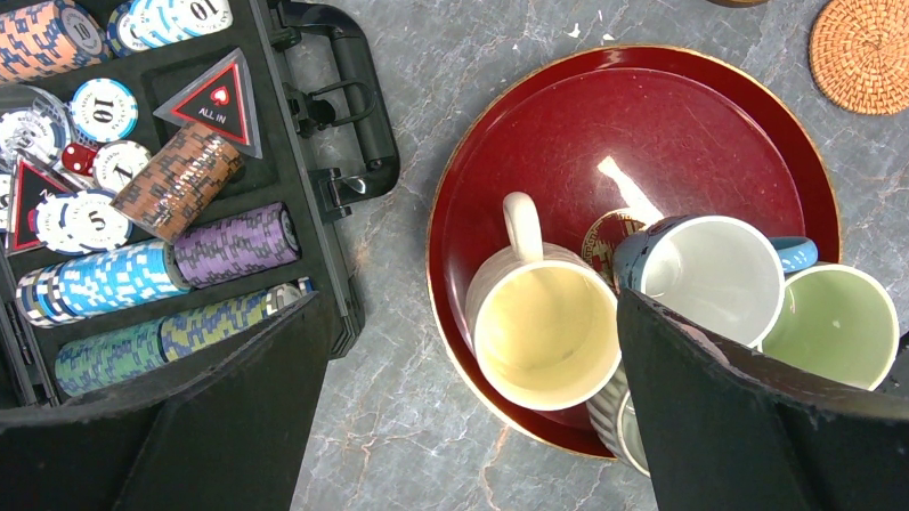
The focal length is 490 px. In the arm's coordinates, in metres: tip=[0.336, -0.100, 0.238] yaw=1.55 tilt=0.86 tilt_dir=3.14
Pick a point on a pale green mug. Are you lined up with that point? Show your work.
Pale green mug: pixel (835, 333)
Spot straight below the gripper: (480, 255)
Gap right in the image ≈ 0.238 m
Gap up in the image ≈ -0.051 m
Image right, in the arm's axes = (cos(yaw), sin(yaw)) = (cos(1.55), sin(1.55)) = (0.021, 1.000)
Image up, in the arm's axes = (-sin(yaw), cos(yaw)) = (-1.000, 0.021)
Move = gap right * image right + gap up * image up = 0.238 * (0.021, 1.000) + (-0.051) * (-1.000, 0.021) = (0.056, 0.237) m
Goal = tip + move = (0.336, -0.100) + (0.056, 0.237) = (0.392, 0.137) m
Distance to move = sqrt(0.056^2 + 0.237^2) = 0.244 m
Lined up (within 0.02 m)? 0.244 >= 0.02, so no
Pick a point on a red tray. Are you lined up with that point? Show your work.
Red tray: pixel (640, 128)
Spot straight below the gripper: (480, 255)
Gap right in the image ≈ 0.121 m
Gap up in the image ≈ 0.095 m
Image right, in the arm's axes = (cos(yaw), sin(yaw)) = (cos(1.55), sin(1.55)) = (0.021, 1.000)
Image up, in the arm's axes = (-sin(yaw), cos(yaw)) = (-1.000, 0.021)
Move = gap right * image right + gap up * image up = 0.121 * (0.021, 1.000) + 0.095 * (-1.000, 0.021) = (-0.092, 0.123) m
Goal = tip + move = (0.336, -0.100) + (-0.092, 0.123) = (0.244, 0.023) m
Distance to move = sqrt((-0.092)^2 + 0.123^2) = 0.154 m
Lined up (within 0.02 m)? 0.154 >= 0.02, so no
